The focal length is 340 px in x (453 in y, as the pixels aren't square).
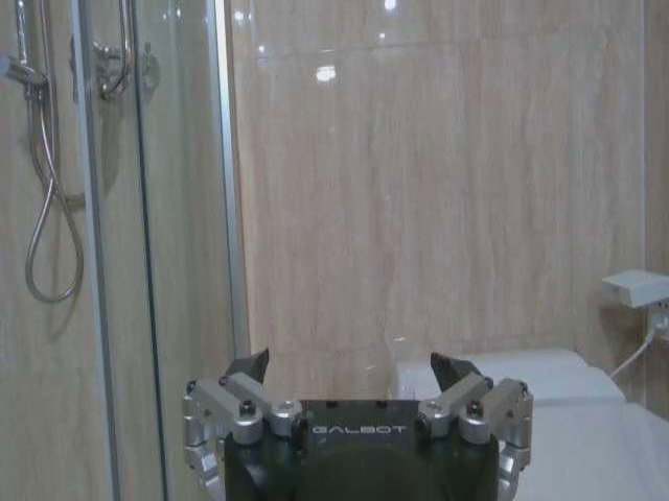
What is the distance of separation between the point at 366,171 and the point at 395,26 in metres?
0.284

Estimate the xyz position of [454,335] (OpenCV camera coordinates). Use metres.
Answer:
(0.309, 0.159, 0.900)

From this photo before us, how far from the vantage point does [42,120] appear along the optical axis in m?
0.864

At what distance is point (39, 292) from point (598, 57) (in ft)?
4.911

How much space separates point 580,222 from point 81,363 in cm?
136.1

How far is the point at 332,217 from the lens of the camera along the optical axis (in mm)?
883

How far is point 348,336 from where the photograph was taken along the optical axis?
35.57 inches

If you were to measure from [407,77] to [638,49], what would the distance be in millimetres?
584

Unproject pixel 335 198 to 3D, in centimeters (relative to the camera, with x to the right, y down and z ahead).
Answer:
(-0.7, -11.1, 88.1)

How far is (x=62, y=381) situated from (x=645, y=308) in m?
1.522

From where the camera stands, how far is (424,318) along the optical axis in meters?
0.896

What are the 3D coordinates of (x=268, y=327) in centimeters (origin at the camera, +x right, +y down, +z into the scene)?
(-18.4, 14.2, 90.1)

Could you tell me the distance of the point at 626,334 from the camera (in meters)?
0.893

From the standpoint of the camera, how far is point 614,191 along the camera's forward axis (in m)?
0.880

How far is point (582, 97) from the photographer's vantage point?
2.815 ft

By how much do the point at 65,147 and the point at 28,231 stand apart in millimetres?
196

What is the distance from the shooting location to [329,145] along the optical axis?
875 mm

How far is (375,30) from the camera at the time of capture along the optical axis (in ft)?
2.820
